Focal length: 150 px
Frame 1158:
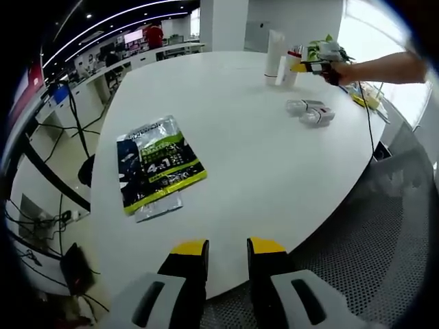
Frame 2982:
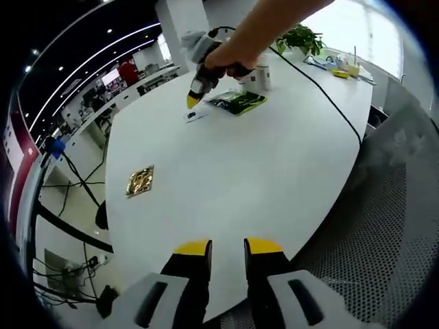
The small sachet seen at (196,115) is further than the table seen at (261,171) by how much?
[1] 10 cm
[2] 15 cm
2

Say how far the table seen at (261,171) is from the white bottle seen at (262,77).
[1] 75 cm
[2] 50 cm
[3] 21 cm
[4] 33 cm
4

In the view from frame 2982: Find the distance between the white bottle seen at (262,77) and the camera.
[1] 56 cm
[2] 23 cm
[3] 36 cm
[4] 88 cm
3

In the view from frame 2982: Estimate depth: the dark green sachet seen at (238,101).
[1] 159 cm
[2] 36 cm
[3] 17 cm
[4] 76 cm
2

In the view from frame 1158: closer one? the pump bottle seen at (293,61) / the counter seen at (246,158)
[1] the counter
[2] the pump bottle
1

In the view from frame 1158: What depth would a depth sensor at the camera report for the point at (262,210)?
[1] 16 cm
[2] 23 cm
1

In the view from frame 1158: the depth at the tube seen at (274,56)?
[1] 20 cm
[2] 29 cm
2

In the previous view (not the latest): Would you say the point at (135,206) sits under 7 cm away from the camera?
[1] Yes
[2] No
2

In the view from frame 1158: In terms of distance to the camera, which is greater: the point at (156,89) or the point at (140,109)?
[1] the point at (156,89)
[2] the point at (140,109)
1

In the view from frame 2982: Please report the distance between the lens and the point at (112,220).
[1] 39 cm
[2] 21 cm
2

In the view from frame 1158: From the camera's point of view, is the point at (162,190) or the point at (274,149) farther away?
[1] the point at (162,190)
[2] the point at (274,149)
2

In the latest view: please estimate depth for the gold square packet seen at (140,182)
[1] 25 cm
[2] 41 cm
1

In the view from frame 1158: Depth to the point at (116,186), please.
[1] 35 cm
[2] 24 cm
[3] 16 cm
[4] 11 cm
3

